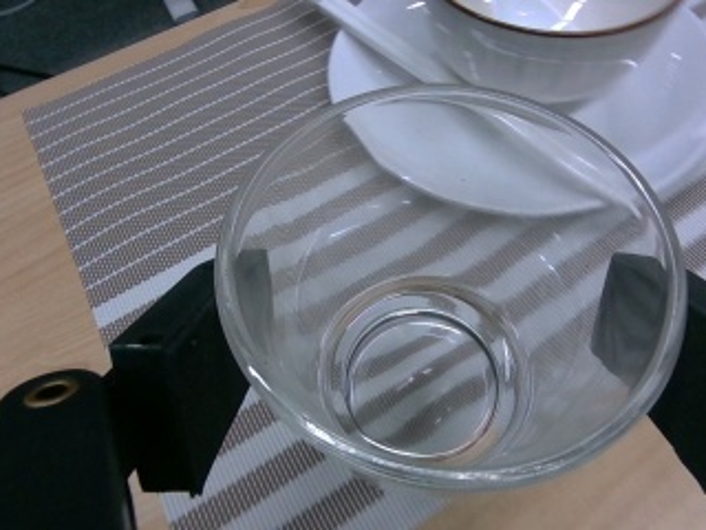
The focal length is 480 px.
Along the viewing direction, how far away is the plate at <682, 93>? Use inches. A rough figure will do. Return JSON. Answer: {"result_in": 9}
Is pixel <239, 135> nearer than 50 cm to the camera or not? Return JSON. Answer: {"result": true}
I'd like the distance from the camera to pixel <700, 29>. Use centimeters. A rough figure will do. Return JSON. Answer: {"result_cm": 24}
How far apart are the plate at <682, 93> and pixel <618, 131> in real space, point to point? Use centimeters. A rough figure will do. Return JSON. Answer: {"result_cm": 4}
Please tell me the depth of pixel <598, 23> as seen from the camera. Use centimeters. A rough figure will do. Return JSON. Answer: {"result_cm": 21}
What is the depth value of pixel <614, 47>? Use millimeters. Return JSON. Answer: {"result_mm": 179}
